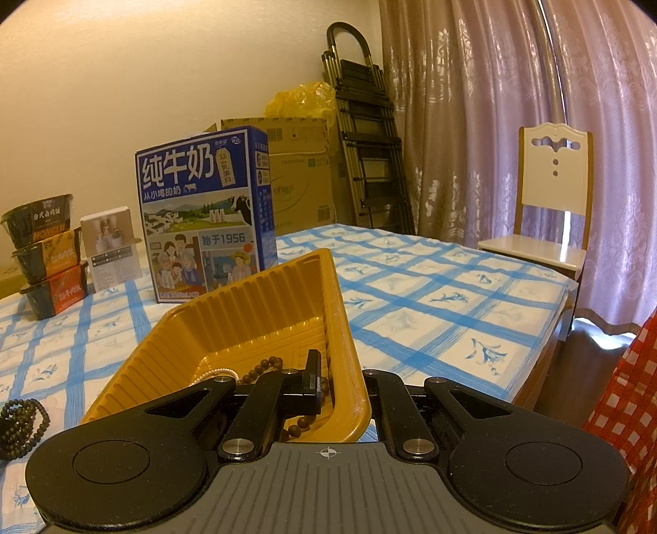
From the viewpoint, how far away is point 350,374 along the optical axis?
102 mm

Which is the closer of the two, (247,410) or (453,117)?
(247,410)

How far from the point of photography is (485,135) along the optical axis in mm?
1285

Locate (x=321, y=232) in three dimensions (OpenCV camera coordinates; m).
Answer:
(-0.019, -0.169, 0.995)

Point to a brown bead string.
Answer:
(267,365)

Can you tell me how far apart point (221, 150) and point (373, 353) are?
1.176 feet

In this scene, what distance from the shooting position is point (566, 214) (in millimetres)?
1049

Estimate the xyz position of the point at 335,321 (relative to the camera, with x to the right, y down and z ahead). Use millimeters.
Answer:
(4, 18, 149)

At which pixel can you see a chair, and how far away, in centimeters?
(550, 206), 106.0 centimeters

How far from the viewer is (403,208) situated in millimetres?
1850

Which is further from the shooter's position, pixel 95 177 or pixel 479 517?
pixel 95 177

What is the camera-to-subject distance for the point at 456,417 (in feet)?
0.21

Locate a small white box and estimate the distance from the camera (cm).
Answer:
[110, 246], 59.7 cm

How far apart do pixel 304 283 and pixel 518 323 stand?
11.28 inches

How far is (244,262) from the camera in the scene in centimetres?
47.1

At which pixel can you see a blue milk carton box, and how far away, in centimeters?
[205, 218], 45.3 centimeters

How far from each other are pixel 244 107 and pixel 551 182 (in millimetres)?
1464

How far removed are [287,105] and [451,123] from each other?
0.89 m

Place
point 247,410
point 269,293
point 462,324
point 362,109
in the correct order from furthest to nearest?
1. point 362,109
2. point 462,324
3. point 269,293
4. point 247,410

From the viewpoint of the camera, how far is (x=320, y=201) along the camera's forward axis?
1.06 meters

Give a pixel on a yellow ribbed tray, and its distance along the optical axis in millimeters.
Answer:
[246, 324], 313 millimeters

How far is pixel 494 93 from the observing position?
3.806ft

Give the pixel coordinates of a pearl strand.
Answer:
[216, 374]
